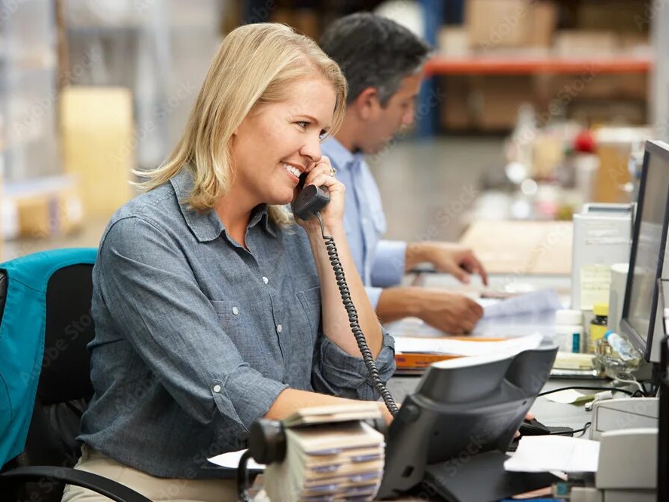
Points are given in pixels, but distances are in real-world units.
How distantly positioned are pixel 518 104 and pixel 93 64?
31.3ft

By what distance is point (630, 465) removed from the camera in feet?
8.46

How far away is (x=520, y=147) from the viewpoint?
13.1 m

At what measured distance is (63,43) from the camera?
17.7 m

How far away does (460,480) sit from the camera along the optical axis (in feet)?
8.92

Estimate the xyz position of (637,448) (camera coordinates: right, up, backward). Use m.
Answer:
(0.40, -0.26, -2.56)

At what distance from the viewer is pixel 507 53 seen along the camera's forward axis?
25.9 metres

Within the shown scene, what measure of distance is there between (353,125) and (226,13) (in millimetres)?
22292

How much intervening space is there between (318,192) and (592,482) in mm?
1174

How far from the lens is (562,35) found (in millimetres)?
25602

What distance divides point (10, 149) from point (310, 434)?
488 inches

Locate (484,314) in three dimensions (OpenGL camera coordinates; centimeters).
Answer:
(39, -17, -513)

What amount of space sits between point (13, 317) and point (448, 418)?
1.24 metres

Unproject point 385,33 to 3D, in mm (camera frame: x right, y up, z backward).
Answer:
(145, 618, -5542)

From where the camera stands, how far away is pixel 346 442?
2264 mm

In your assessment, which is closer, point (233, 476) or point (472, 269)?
point (233, 476)

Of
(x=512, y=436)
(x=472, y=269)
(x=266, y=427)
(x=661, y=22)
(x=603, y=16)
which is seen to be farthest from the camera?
(x=603, y=16)

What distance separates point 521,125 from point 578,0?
13.2m

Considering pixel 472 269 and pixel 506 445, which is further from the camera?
pixel 472 269

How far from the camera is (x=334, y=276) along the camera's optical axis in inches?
149

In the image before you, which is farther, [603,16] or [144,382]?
[603,16]

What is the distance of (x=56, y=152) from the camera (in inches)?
622

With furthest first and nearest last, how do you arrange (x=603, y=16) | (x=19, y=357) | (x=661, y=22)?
1. (x=603, y=16)
2. (x=661, y=22)
3. (x=19, y=357)
